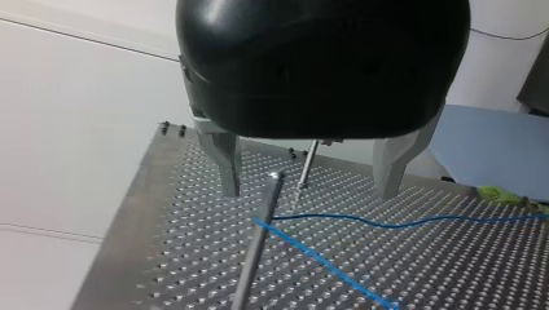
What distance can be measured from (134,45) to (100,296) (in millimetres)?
931

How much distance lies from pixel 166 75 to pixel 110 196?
1.500 feet

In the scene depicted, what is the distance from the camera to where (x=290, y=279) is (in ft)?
1.39

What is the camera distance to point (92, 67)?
1.12m

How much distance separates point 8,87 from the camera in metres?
1.11

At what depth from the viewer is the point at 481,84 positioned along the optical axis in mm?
1445

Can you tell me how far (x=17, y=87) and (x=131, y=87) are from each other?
1.020 ft

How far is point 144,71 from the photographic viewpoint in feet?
3.74

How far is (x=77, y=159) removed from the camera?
1233mm

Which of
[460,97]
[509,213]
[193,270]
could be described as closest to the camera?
[193,270]

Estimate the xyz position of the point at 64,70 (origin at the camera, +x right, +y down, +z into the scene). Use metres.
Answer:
(-0.604, -0.273, 1.111)

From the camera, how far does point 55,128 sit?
3.877 feet

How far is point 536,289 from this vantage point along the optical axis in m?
0.54

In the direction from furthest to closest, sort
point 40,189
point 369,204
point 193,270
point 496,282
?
1. point 40,189
2. point 369,204
3. point 496,282
4. point 193,270

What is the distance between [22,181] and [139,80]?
0.51 m

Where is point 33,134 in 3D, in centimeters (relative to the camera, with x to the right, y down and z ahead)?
(-73.6, -9.7, 118.2)

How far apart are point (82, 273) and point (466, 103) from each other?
4.762ft

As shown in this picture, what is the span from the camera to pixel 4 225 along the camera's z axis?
4.270 ft

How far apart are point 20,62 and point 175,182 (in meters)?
0.85

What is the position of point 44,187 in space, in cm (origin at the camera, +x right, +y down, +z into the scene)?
(-74.8, 6.6, 126.1)

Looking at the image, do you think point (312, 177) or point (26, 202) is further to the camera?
point (26, 202)

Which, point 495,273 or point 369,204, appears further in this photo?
point 369,204

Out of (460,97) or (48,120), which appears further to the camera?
(460,97)
